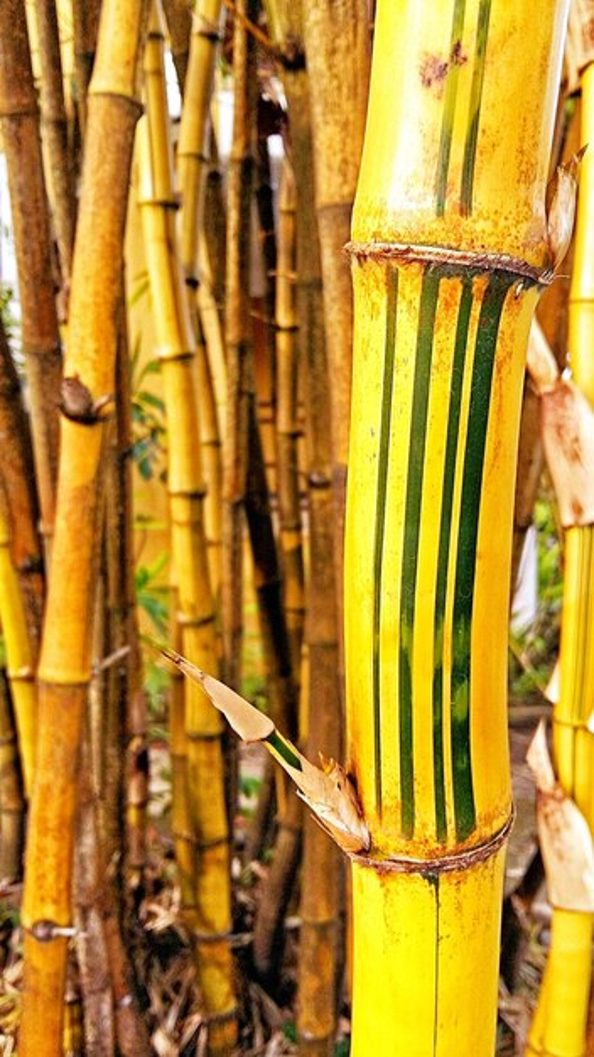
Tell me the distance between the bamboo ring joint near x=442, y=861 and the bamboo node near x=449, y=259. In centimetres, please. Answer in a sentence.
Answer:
I'd say 31.3 cm.
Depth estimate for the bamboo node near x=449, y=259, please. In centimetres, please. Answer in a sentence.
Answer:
It's 75.5 cm away.
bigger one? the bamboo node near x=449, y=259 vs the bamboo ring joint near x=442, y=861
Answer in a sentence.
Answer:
The bamboo node is physically larger.
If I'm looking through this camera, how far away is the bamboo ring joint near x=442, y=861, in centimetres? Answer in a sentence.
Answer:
The depth is 81.5 cm.
